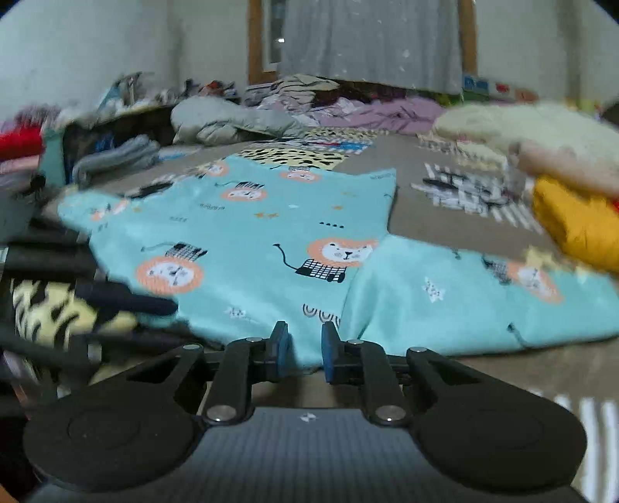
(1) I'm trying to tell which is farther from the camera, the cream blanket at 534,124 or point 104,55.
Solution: It would be point 104,55.
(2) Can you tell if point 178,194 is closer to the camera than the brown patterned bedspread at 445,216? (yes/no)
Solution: No
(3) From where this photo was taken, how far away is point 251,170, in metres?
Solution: Maybe 0.468 m.
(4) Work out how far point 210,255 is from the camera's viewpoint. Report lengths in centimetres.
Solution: I'd estimate 23.5 cm.
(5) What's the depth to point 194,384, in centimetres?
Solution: It's 7.3 cm away.
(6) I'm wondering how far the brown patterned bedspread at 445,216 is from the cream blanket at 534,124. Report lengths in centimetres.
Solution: 72.5 cm or so.
